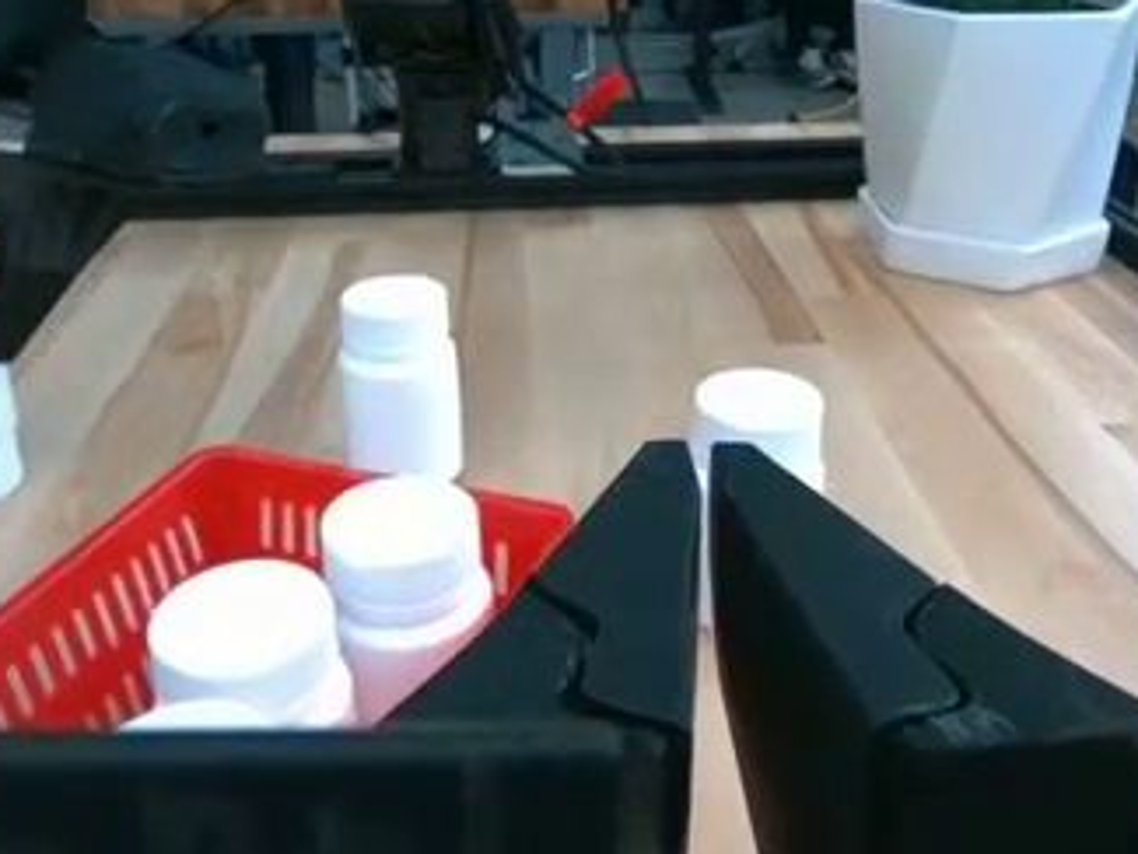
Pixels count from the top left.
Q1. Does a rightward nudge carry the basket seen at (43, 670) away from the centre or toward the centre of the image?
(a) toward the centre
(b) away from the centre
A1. a

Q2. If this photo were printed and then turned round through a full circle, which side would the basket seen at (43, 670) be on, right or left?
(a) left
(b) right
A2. a

